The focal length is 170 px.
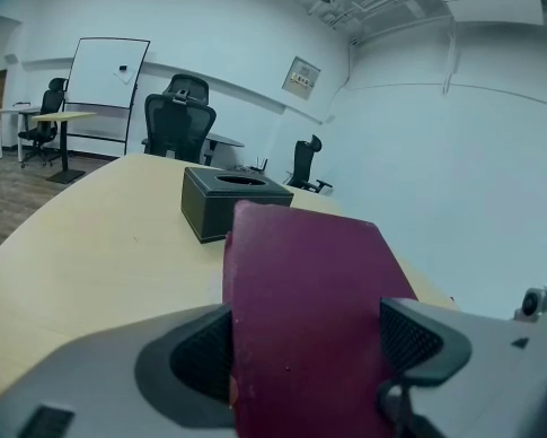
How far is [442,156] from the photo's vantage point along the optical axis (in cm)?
89.6

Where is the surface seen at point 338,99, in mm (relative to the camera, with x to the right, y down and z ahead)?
(981, -1943, 2259)

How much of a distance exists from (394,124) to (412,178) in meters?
0.676

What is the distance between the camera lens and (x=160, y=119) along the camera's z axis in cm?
99.5

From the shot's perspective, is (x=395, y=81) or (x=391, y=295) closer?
(x=391, y=295)

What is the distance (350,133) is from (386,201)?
3.770 ft

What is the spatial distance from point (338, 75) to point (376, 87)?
86.9cm

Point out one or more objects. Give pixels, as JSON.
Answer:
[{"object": "whiteboard", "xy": [102, 85]}, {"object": "white wall", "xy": [490, 189]}]

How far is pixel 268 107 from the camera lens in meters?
2.308

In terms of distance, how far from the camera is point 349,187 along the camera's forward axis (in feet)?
6.207

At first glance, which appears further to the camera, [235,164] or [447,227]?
[235,164]

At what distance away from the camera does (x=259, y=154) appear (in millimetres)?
2657

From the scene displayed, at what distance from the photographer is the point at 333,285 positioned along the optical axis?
0.312 ft

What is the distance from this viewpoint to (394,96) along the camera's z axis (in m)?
1.339

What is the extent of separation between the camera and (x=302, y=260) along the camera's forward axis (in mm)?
99

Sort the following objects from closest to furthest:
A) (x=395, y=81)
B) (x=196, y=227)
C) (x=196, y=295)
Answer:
(x=196, y=295)
(x=196, y=227)
(x=395, y=81)

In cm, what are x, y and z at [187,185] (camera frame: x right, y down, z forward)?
(-16.1, -6.1, 30.8)

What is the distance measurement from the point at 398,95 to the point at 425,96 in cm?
35.1
